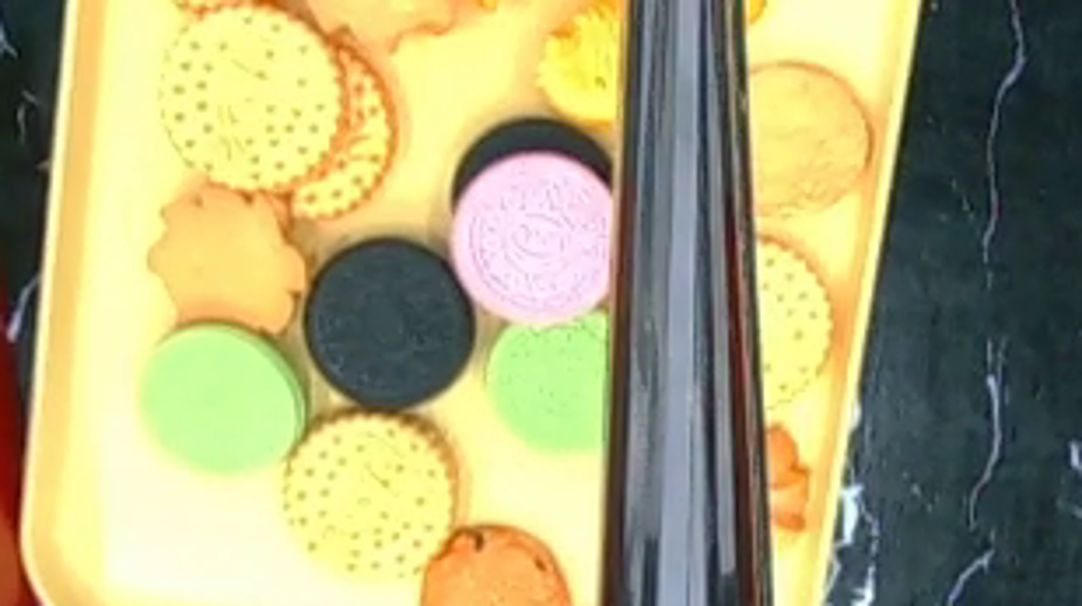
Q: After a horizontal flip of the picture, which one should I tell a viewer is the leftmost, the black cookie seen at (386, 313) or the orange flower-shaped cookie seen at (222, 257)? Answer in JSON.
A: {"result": "the black cookie"}
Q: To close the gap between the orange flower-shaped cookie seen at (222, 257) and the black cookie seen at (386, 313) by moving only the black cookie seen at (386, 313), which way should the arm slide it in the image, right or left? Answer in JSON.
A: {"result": "left"}
